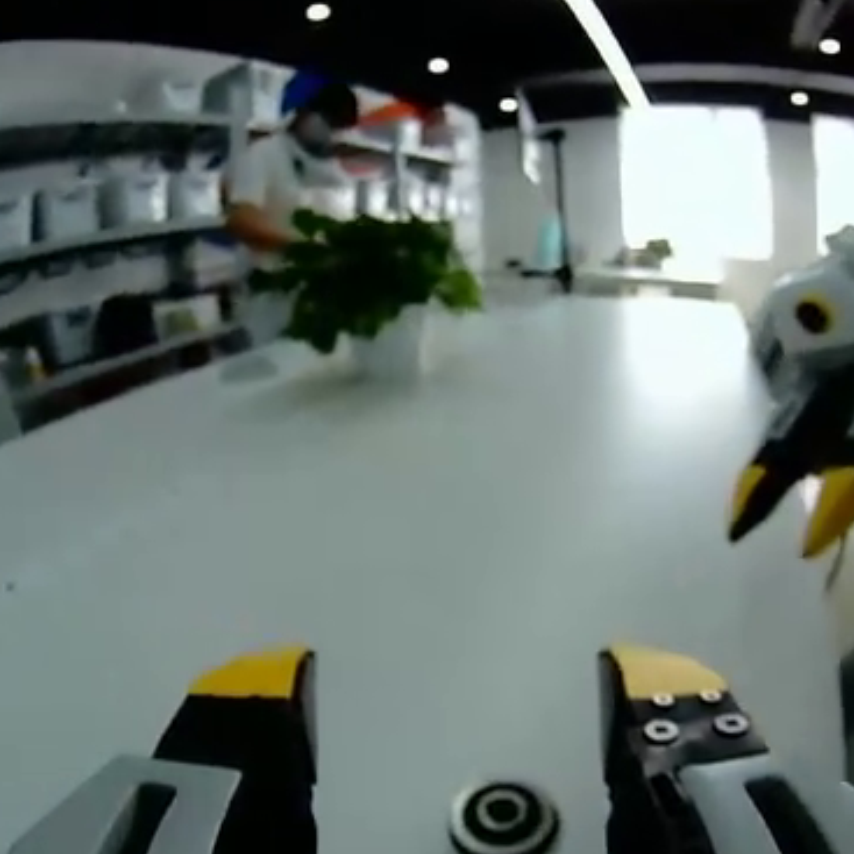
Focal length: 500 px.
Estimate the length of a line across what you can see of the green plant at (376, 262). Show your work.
Real size ~ 29.4 cm
Opposite edges: (275, 292), (452, 241)
Apparent size = sqrt((452 - 275)**2 + (292 - 241)**2) = 184 px
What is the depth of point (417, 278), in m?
0.720
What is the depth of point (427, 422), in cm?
63.1
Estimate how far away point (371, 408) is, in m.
0.704
